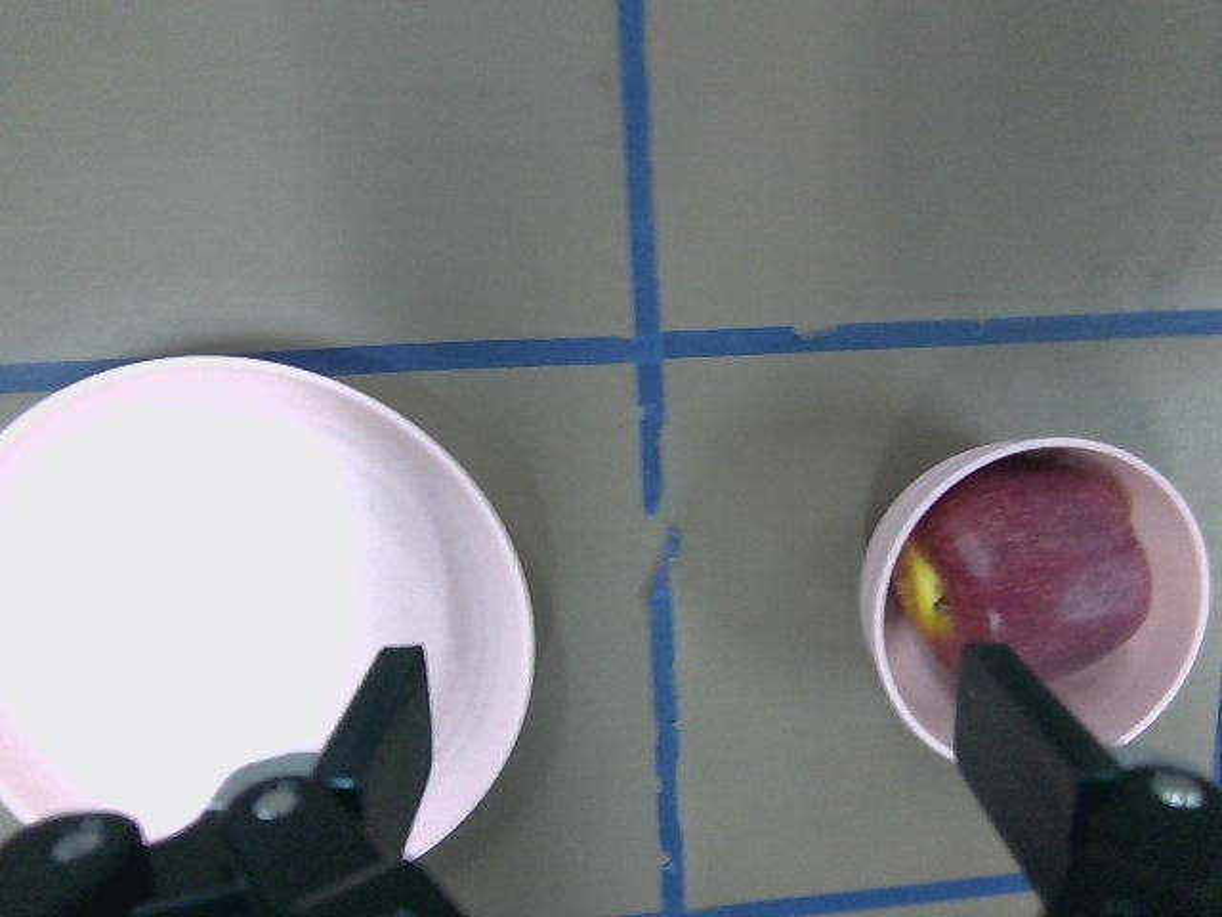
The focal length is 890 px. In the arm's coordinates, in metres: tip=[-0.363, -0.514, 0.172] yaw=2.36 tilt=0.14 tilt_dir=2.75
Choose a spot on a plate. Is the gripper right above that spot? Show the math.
Plate: at (226, 526)
Where the gripper would land: (609, 487)
Error right in the picture ≈ -0.137 m
Error up in the picture ≈ -0.009 m
Picture right, in the arm's axes = (cos(yaw), sin(yaw)) = (cos(2.36), sin(2.36)) = (-0.710, 0.704)
Picture up, in the arm's axes = (-sin(yaw), cos(yaw)) = (-0.704, -0.710)
Move = error right × picture right + error up × picture up = -0.137 × (-0.710, 0.704) + (-0.009) × (-0.704, -0.710) = (0.104, -0.090) m
New position = tip + move = (-0.363, -0.514) + (0.104, -0.090) = (-0.259, -0.604) m
Distance to move = √(0.104² + (-0.090)²) = 0.138 m
Lined up (within 0.02 m)? 0.138 ≥ 0.02, so no
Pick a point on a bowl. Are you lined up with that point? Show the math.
Bowl: at (1117, 696)
Where the gripper would land: (609, 487)
Error right in the picture ≈ 0.179 m
Error up in the picture ≈ -0.076 m
Picture right, in the arm's axes = (cos(yaw), sin(yaw)) = (cos(2.36), sin(2.36)) = (-0.710, 0.704)
Picture up, in the arm's axes = (-sin(yaw), cos(yaw)) = (-0.704, -0.710)
Move = error right × picture right + error up × picture up = 0.179 × (-0.710, 0.704) + (-0.076) × (-0.704, -0.710) = (-0.074, 0.180) m
New position = tip + move = (-0.363, -0.514) + (-0.074, 0.180) = (-0.437, -0.334) m
Distance to move = √((-0.074)² + 0.180²) = 0.195 m
Lined up (within 0.02 m)? 0.195 ≥ 0.02, so no
